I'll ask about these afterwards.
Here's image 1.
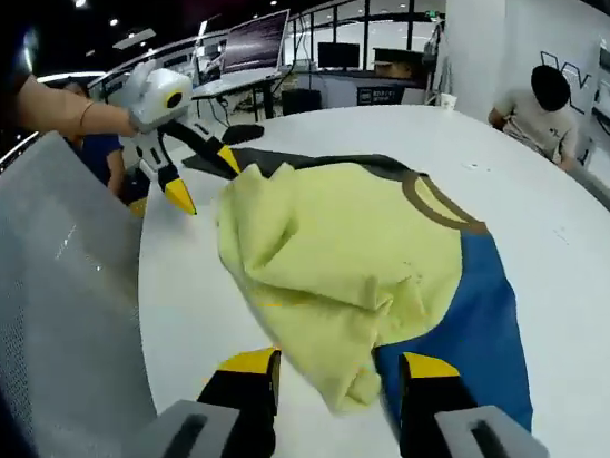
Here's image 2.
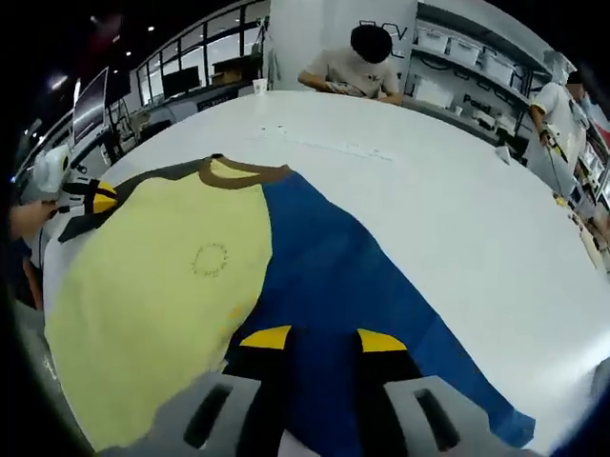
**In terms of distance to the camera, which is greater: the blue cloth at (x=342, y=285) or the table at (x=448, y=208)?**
The table

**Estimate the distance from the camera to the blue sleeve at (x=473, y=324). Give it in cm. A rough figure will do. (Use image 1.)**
15cm

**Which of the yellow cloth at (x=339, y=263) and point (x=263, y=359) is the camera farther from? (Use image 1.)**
The yellow cloth at (x=339, y=263)

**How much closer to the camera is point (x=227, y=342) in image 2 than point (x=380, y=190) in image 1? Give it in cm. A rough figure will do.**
19cm

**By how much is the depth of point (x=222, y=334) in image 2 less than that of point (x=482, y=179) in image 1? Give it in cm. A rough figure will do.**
23cm

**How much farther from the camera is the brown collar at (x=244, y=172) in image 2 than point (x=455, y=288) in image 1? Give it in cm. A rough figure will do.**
7cm

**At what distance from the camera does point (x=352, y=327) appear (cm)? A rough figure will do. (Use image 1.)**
16cm

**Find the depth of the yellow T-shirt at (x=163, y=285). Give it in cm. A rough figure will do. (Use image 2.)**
13cm

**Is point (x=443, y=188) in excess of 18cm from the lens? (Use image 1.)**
Yes

